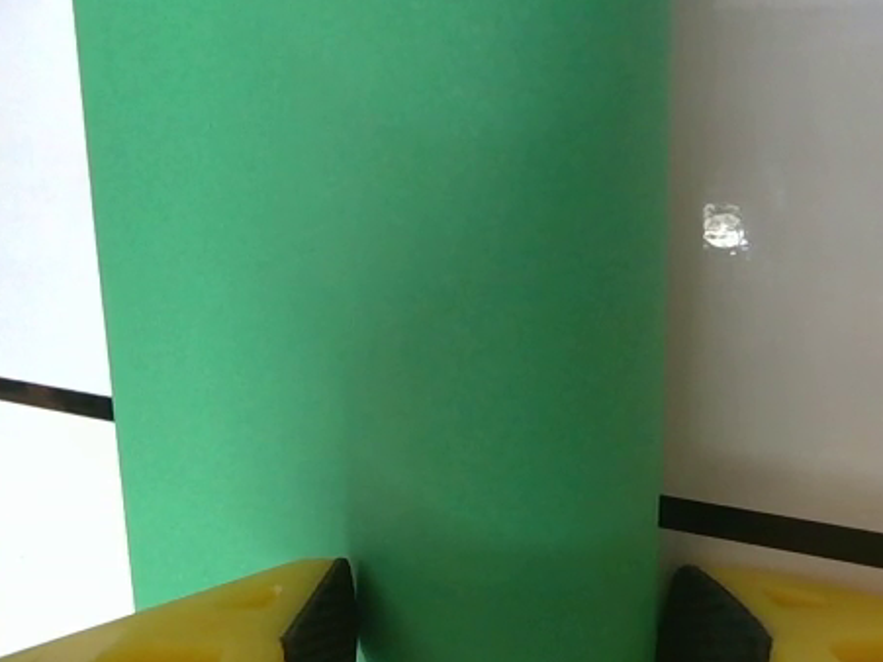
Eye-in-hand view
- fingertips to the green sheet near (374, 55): 63 mm.
